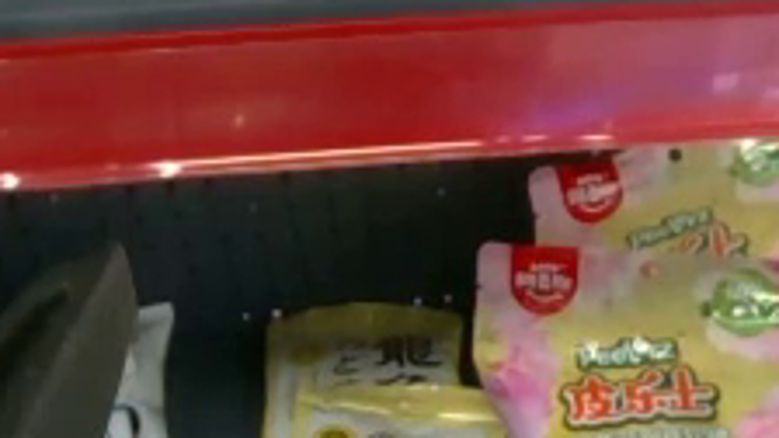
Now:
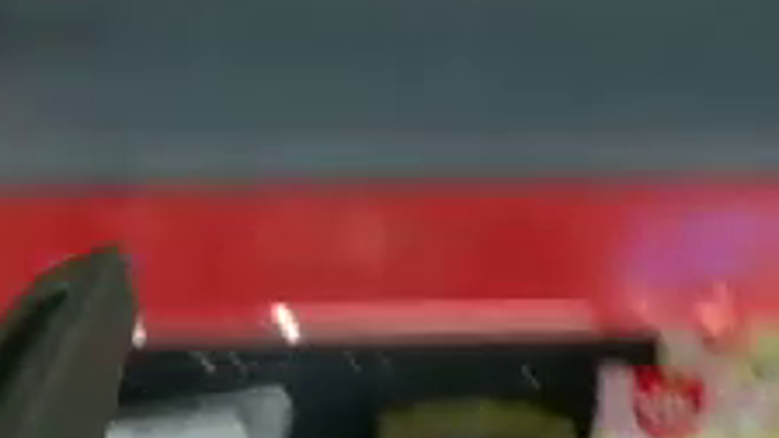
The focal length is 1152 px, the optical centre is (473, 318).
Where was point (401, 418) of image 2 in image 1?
[290, 326]
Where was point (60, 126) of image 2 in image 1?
out of view
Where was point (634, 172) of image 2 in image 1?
[474, 0]
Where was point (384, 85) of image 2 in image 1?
out of view
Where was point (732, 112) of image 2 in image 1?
out of view
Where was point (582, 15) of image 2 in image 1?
out of view
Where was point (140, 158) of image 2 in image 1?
out of view
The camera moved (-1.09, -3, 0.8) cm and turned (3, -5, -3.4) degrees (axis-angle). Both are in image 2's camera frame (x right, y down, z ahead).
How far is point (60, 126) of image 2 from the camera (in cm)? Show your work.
In image 1: out of view, so can't triangulate
Estimated depth ≈ 33.7 cm
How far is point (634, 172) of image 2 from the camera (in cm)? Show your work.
In image 1: (474, 0)
Lens distortion: small
Without the rotation = (474, 0) rotated by (-3, 5, 3.4) degrees = (591, 66)
Parallax in y = 66 − 172 = -106 px
Pixels from centre = 66 − 318 = -252 px
Depth = (focal length × move down − pixels from centre × move ahead) / parallax = (1152 × (-3) − (-252) × 0.8) / (-106) = (-3456 − (-201.6)) / (-106) = -3254.4 / (-106) = 30.7 cm
